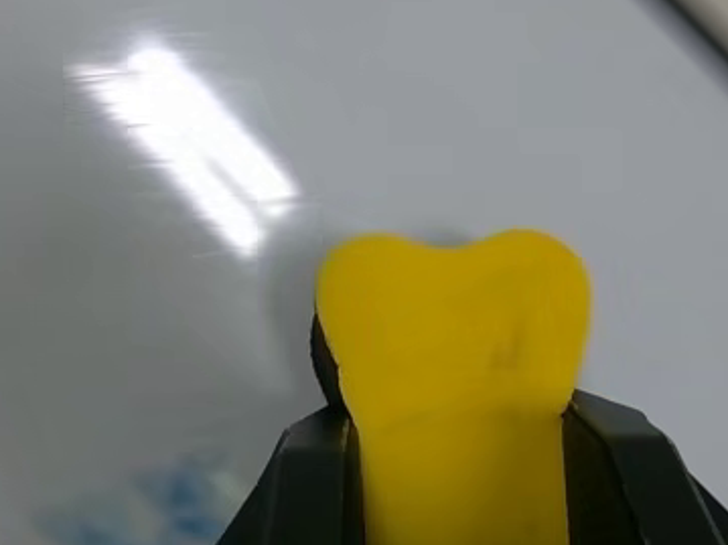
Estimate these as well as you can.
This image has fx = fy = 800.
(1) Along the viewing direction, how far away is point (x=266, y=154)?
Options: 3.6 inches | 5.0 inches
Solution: 5.0 inches
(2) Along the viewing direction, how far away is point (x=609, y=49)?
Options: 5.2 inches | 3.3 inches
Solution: 5.2 inches
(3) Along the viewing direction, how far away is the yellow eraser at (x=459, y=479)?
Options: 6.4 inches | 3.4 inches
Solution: 3.4 inches
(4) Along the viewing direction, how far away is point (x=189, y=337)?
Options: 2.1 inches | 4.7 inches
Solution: 4.7 inches
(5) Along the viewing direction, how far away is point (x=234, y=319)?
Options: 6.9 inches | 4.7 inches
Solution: 4.7 inches
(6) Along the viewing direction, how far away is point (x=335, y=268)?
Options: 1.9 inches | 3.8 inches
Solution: 3.8 inches
